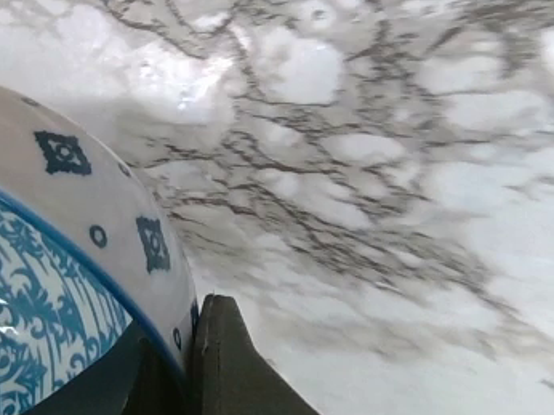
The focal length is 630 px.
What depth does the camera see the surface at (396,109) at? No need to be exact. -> about 8 inches
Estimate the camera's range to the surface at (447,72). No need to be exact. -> about 8 inches
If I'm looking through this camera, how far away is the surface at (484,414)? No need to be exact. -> about 9 inches
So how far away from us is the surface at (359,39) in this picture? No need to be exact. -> about 8 inches
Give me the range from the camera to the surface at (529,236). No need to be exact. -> about 8 inches
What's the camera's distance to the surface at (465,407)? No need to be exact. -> about 9 inches
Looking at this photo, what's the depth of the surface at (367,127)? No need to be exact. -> about 8 inches
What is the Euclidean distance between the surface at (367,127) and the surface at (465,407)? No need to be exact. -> about 4 inches
